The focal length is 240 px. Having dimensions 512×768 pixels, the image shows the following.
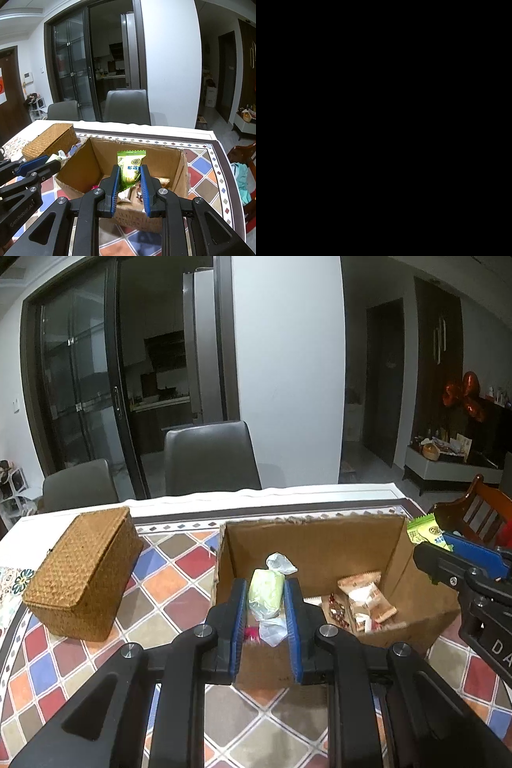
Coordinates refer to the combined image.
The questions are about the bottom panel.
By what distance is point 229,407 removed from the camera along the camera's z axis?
123.4 cm

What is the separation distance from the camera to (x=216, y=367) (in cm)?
120.2

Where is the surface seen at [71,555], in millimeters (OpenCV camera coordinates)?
(-324, 71, 328)

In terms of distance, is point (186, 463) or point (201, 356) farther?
point (201, 356)

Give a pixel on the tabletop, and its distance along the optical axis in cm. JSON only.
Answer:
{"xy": [173, 611], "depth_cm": 34.5}

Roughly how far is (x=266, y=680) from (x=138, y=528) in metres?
0.471

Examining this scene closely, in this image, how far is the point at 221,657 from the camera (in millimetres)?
68

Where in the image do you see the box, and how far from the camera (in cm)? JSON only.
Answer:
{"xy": [319, 548], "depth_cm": 29.1}

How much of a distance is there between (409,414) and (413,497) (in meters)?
0.901

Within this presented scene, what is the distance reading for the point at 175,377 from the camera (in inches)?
120.38

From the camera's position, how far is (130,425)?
137.7 centimetres

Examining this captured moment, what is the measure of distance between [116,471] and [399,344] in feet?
10.015

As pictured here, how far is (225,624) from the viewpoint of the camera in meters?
0.084

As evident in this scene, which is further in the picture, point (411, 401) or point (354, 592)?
point (411, 401)

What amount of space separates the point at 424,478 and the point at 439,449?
0.326m

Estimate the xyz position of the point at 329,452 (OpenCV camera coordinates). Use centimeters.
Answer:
(44.8, -36.8, 140.4)

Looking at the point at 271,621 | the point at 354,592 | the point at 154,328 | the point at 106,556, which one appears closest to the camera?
the point at 271,621

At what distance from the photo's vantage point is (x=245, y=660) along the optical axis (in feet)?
0.550

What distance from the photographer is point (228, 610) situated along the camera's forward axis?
0.093m

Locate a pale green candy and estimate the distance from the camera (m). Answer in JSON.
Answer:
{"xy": [266, 597], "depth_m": 0.113}
